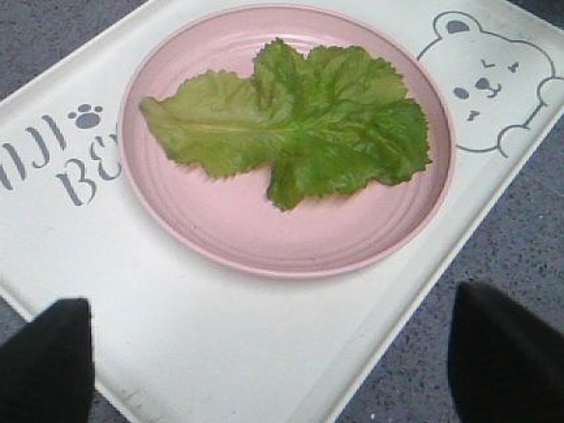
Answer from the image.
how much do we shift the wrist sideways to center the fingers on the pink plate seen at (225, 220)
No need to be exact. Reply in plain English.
Approximately 0.02 m to the left.
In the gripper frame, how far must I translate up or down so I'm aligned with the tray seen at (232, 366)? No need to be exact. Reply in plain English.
Roughly 0.14 m down.
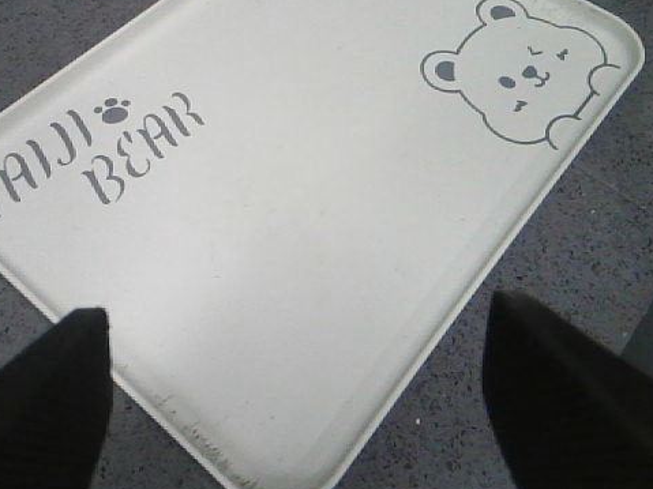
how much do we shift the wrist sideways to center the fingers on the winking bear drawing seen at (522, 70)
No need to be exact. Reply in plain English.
Approximately 0.15 m to the right.
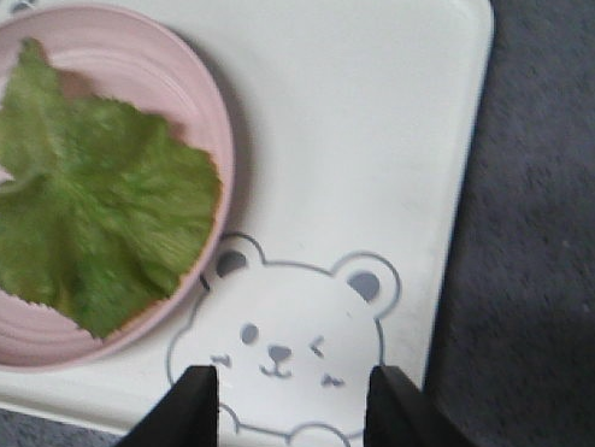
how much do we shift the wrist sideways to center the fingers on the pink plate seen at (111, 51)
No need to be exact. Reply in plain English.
Approximately 0.10 m to the left.
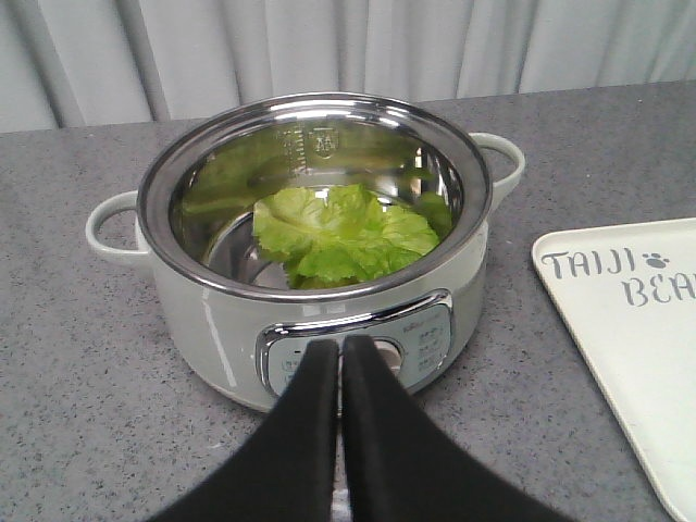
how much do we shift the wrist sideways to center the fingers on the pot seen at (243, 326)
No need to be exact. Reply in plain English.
Approximately 0.05 m to the left.
